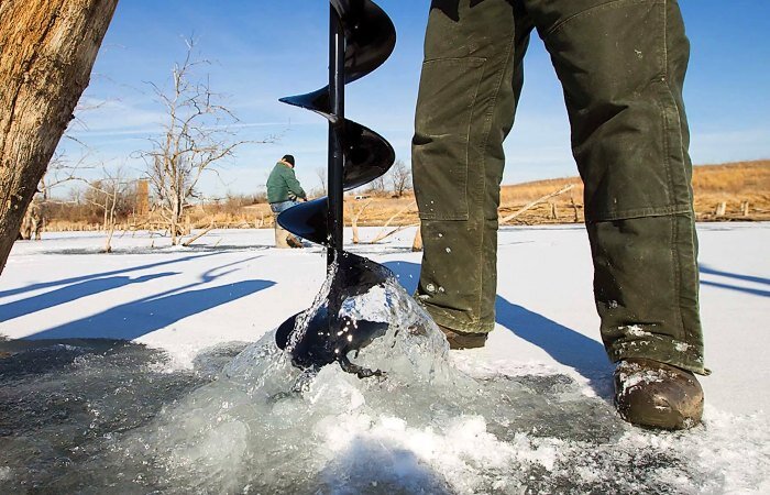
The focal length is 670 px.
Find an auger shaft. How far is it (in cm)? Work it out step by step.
Location: (336, 131)
Opposite edges: (331, 263), (333, 8)
Span in the image = √((333 − 331)² + (263 − 8)²) = 255 px
True span ≈ 44.6 cm
Depth = focal length × true span / span in the image = 670 × 44.6 / 255 = 117.2 cm
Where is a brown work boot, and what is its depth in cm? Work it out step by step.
Location: (657, 395)
Opposite edges: (615, 380), (702, 410)
Span in the image = √((702 − 615)² + (410 − 380)²) = 92 px
True span ≈ 13.3 cm
Depth = focal length × true span / span in the image = 670 × 13.3 / 92 = 96.9 cm
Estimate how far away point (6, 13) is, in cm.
91.3
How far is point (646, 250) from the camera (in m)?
1.070
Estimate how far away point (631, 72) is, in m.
1.077
